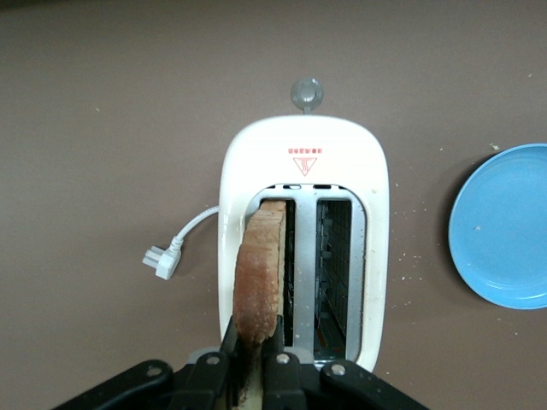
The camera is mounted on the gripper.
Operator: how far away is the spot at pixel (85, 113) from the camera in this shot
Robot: About 37.9 centimetres.
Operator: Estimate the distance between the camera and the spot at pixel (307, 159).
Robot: About 23.4 centimetres.
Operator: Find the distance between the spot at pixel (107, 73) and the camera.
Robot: About 37.5 centimetres.
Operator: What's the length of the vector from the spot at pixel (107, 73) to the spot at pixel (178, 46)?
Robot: About 8.7 centimetres.
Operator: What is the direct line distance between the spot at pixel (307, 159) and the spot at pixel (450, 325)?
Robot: About 33.0 centimetres.
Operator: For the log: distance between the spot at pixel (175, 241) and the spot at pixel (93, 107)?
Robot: About 18.2 centimetres.
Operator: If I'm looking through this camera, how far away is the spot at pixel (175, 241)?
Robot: About 37.9 centimetres.
